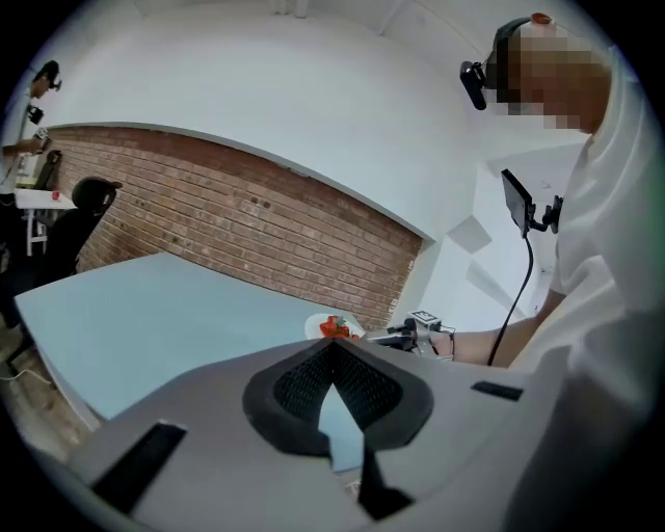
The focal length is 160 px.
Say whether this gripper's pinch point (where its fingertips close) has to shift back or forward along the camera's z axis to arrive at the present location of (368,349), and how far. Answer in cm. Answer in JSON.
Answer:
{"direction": "back", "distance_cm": 2.0}

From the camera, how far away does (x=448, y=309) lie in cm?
102.3

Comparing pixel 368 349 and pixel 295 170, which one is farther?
pixel 295 170

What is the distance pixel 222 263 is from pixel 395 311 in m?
1.195

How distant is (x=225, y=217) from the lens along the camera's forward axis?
0.731 metres

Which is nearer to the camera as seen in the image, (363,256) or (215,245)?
(215,245)

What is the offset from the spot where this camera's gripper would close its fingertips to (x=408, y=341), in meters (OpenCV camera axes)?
(0.148, 0.107, 0.177)

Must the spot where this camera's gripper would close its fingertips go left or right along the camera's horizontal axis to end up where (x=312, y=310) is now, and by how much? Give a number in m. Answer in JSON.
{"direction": "left", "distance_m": 0.122}

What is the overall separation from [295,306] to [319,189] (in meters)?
0.657

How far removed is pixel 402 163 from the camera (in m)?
0.790

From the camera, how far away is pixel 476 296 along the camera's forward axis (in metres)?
1.412

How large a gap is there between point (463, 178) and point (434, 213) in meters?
0.373

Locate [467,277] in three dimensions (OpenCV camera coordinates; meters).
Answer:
(1.328, 0.139, 1.279)

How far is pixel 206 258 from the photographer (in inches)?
28.74

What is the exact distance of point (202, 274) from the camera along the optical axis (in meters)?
0.646

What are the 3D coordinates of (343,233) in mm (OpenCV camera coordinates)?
(60, -184, 923)

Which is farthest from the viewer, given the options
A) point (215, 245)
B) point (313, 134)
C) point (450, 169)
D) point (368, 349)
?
point (450, 169)

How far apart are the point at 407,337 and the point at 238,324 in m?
0.503

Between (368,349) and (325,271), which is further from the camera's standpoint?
(325,271)

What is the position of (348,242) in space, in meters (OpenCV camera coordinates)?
(0.093, -0.130, 0.942)

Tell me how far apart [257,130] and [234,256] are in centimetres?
65.8

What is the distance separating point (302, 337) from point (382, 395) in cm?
55.4

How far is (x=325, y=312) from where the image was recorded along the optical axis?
874mm

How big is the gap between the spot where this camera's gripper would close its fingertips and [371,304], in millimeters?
1019

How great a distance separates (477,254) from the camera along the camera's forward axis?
123.1cm

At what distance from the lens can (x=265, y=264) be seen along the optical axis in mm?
831

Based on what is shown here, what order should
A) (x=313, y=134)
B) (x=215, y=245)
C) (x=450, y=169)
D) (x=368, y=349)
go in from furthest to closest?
(x=450, y=169) > (x=215, y=245) > (x=313, y=134) > (x=368, y=349)
